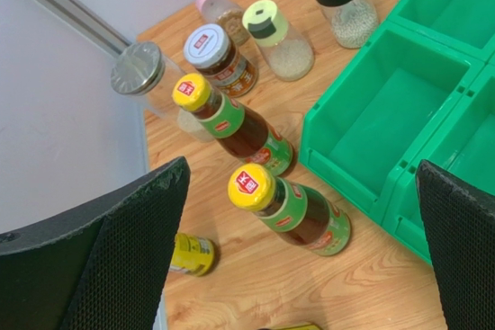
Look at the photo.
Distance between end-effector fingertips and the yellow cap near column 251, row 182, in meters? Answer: 0.127 metres
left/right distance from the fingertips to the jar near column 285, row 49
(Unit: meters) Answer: 0.025 metres left
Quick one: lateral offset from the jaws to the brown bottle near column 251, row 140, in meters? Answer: 0.054 metres left
